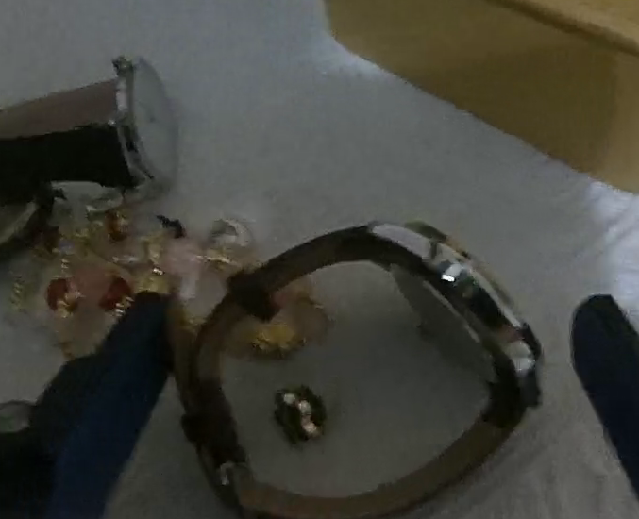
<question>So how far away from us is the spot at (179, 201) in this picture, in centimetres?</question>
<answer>16.3 cm</answer>
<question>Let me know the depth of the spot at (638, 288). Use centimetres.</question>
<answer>13.2 cm</answer>
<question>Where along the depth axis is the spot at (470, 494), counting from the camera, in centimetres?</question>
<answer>11.5 cm</answer>
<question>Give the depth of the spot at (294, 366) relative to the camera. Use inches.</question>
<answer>5.3 in</answer>
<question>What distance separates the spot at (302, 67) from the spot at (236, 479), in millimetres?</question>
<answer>134 mm</answer>
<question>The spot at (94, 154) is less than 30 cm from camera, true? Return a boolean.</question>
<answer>true</answer>
